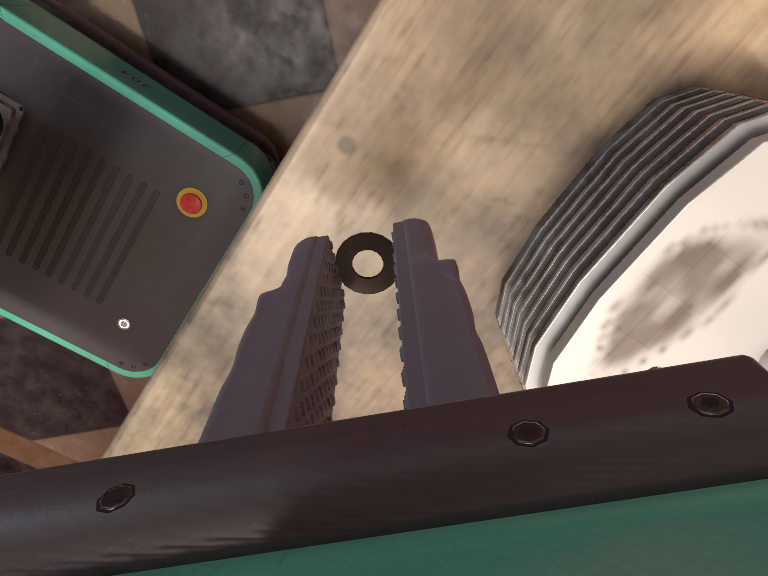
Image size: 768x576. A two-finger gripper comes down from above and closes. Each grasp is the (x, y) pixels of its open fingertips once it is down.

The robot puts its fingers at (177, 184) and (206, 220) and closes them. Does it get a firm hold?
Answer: Yes

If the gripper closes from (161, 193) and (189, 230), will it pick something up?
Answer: No

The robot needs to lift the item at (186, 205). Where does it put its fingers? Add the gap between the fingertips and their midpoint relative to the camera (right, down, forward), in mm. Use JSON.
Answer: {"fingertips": [[178, 189], [206, 214]], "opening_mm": 56, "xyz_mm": [-298, -134, 905]}

